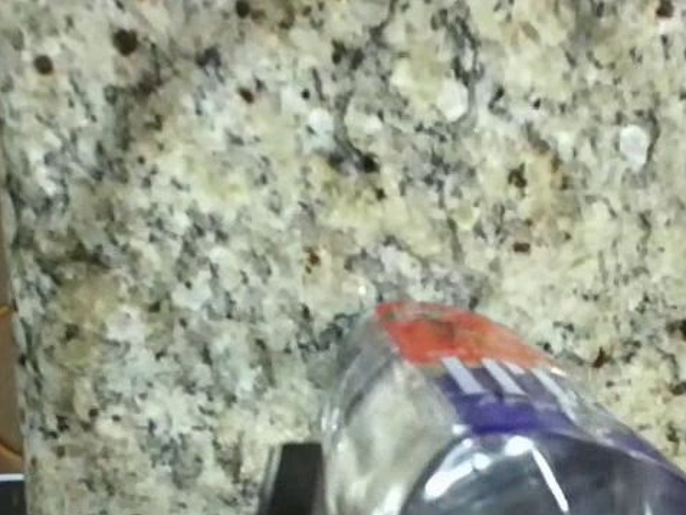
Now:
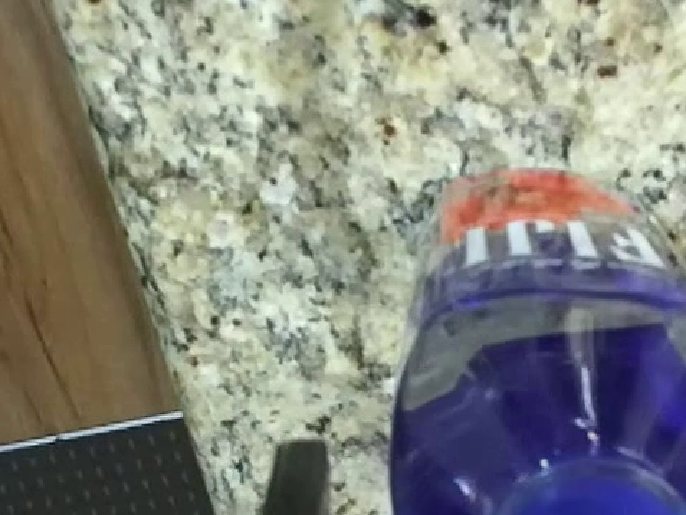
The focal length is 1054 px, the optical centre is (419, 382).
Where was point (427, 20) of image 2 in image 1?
[371, 167]
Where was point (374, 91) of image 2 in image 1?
[307, 220]
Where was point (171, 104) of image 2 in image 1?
[100, 189]
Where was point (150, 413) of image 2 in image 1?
out of view
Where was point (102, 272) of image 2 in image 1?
out of view
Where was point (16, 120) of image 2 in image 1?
out of view
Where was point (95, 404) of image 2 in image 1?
out of view
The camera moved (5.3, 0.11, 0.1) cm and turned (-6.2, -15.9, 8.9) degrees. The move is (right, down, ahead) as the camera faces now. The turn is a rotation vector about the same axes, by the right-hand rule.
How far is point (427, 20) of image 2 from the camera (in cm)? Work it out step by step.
In image 1: (371, 167)
Lens distortion: small
With the camera's turn undone = (371, 167) rotated by (6.2, 15.9, -8.9) degrees = (626, 26)
Disparity in x = 626 - 427 = 199 px
Pixels from centre = 626 - 419 = 207 px
Depth = (focal length · move right - pixels from centre · move ahead) / disparity = (1054 · 5.3 - 207 · 0.1) / 199 = (5586.2 - 20.7) / 199 = 5565.5 / 199 = 28.0 cm
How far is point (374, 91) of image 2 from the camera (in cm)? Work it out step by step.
In image 1: (307, 220)
Lens distortion: small
With the camera's turn undone = (307, 220) rotated by (6.2, 15.9, -8.9) degrees = (568, 96)
Disparity in x = 568 - 374 = 194 px
Pixels from centre = 568 - 419 = 149 px
Depth = (focal length · move right - pixels from centre · move ahead) / disparity = (1054 · 5.3 - 149 · 0.1) / 194 = (5586.2 - 14.9) / 194 = 5571.3 / 194 = 28.7 cm
